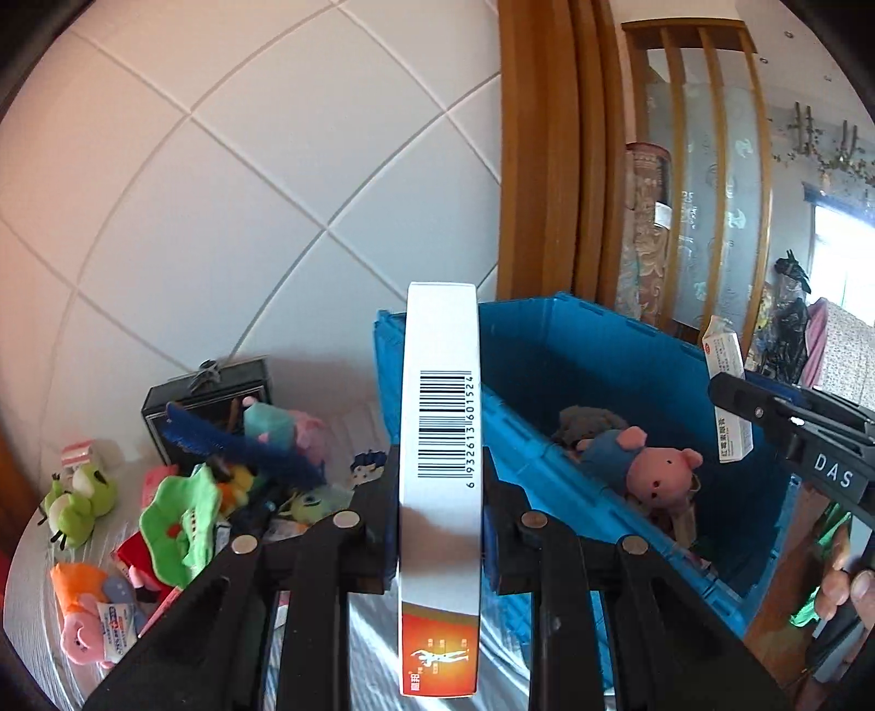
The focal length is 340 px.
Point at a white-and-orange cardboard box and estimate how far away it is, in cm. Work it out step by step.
Position in the image: (442, 460)
Opposite edges: (400, 490), (482, 491)
Apparent size = sqrt((482 - 400)**2 + (491 - 490)**2) = 82 px
Physical size ~ 2.3 cm
Distance = focal length * physical size / apparent size = 340 * 2.3 / 82 = 9.5 cm
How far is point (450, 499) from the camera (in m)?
0.088
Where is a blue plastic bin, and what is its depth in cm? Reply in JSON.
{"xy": [560, 351], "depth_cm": 67.6}
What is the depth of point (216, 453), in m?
0.448
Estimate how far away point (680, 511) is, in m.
0.340
